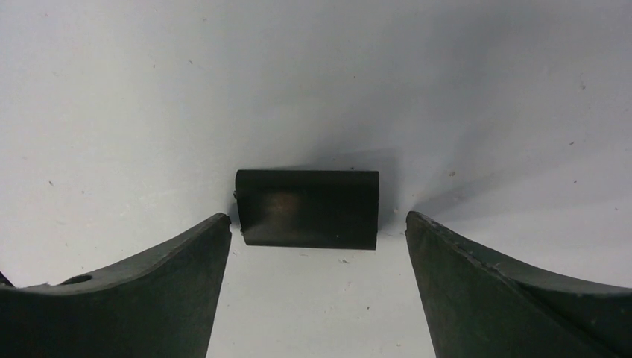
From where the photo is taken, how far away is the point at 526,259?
0.525 feet

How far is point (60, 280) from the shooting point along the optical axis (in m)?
0.17

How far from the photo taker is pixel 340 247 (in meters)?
0.15

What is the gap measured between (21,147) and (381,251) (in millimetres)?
169

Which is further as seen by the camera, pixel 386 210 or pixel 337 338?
pixel 337 338

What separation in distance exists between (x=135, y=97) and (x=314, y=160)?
0.08m

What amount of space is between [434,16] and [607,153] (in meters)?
0.10

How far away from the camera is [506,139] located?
133mm

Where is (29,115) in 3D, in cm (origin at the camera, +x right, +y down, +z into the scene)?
(-12.0, -2.7, 13.2)

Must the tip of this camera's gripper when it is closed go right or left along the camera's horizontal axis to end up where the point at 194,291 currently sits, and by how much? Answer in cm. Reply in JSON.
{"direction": "left", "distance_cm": 4.0}

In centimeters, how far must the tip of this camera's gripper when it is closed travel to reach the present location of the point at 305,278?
3.9

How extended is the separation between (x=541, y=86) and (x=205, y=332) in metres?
0.16

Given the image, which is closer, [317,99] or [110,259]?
[317,99]

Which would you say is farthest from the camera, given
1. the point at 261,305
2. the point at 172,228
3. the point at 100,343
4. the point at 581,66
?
the point at 261,305

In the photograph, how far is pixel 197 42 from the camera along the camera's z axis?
118mm

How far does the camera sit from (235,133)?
0.13 meters

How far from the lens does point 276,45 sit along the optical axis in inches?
4.66

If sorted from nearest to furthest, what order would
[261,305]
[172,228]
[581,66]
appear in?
1. [581,66]
2. [172,228]
3. [261,305]

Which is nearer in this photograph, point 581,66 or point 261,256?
point 581,66

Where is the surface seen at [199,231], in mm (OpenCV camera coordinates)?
(-42, 18, 114)

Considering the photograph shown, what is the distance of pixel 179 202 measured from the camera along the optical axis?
149mm

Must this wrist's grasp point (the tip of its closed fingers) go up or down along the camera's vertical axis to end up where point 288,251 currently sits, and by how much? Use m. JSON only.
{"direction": "down", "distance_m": 0.019}

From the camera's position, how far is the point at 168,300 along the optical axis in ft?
0.29

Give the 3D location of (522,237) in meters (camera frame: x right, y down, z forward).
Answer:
(0.099, 0.028, 0.154)

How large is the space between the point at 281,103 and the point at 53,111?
9.5 cm

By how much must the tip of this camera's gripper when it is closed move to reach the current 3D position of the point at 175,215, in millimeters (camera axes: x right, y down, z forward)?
(-68, 0, 3)

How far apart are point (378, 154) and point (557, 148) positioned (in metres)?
0.08
